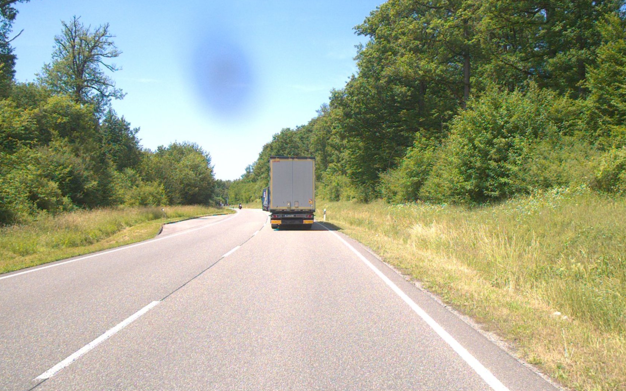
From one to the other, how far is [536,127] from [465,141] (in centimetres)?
321

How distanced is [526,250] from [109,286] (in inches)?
392

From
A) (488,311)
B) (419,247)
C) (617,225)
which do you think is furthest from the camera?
(419,247)

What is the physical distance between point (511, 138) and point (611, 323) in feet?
65.7

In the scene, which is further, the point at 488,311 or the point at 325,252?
the point at 325,252

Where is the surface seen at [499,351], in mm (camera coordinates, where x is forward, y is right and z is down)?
(6008, 1906, 1521)

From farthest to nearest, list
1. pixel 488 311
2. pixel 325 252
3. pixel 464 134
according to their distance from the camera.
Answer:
pixel 464 134 > pixel 325 252 > pixel 488 311

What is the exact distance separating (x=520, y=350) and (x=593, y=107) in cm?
2324

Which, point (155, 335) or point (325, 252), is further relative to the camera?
point (325, 252)

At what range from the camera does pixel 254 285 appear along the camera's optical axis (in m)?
11.1

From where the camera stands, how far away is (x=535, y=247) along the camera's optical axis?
1527 centimetres

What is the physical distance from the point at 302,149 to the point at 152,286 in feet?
72.0

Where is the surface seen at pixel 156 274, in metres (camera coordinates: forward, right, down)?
(12.71, -3.30, 1.60)

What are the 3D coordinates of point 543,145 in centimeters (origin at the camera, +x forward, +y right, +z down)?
(2472, 966, -199)

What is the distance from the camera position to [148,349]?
6261 millimetres

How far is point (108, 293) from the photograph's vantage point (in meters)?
10.1

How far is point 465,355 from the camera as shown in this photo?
5.91 metres

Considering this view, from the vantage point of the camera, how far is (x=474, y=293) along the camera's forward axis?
10058 mm

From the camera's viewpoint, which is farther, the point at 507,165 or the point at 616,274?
the point at 507,165

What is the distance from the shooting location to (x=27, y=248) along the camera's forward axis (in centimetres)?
2132

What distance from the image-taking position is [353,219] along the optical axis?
4407cm

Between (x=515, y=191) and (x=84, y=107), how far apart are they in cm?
6440

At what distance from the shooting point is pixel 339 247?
66.2ft
